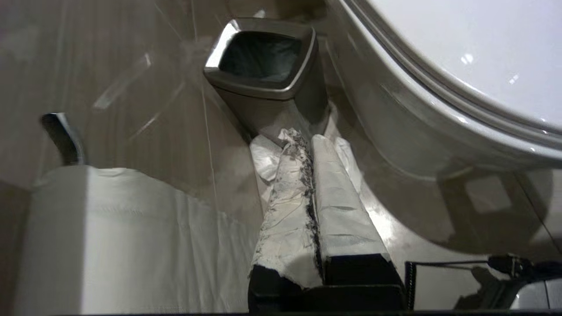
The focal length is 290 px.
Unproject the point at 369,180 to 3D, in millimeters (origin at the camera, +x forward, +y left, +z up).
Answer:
(749, -228, -50)

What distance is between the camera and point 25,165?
24.6cm

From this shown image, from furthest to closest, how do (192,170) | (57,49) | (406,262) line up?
(406,262), (192,170), (57,49)

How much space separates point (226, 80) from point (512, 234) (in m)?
0.70

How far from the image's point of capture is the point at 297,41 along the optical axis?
60.1 centimetres

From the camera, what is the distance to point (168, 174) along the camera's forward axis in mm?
410

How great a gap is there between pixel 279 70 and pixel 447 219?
1.739ft

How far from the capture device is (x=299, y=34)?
592 mm

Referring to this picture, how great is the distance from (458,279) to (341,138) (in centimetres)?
43.3

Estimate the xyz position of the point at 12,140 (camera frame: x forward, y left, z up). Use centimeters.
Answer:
(24.3, 23.2, 1.8)

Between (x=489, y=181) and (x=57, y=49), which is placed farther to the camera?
(x=489, y=181)

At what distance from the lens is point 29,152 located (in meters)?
0.25

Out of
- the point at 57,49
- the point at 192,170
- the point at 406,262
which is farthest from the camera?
the point at 406,262

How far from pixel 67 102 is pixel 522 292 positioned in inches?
22.41

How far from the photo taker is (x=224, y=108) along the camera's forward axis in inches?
25.71

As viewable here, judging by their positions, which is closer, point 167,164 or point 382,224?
point 167,164

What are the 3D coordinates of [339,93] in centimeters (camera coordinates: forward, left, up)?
(86.7, -17.5, 20.7)

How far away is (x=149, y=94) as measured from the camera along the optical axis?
426 millimetres

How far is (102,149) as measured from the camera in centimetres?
32.1

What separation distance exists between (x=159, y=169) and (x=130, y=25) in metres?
0.23

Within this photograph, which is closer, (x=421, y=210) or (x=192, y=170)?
(x=192, y=170)

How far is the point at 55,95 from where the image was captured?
0.29 meters

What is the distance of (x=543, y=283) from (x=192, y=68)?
644mm
